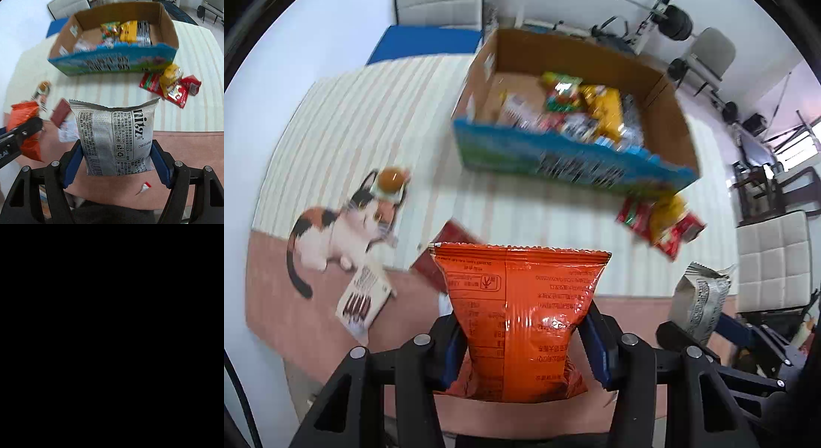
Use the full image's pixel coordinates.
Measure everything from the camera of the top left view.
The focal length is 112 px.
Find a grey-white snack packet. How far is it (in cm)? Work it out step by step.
Pixel: (115, 137)
Opposite edges: (79, 138), (152, 137)
Span in the image = √((152 - 79)² + (138 - 137)²) = 73 px
True span ≈ 6.9 cm
Depth = focal length × true span / span in the image = 112 × 6.9 / 73 = 10.6 cm
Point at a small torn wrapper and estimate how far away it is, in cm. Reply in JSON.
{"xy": [144, 186], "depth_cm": 22.2}
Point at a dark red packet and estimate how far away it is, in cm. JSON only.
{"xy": [60, 114], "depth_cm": 31.8}
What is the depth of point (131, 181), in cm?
24.0
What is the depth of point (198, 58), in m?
0.271
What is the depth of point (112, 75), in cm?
32.8
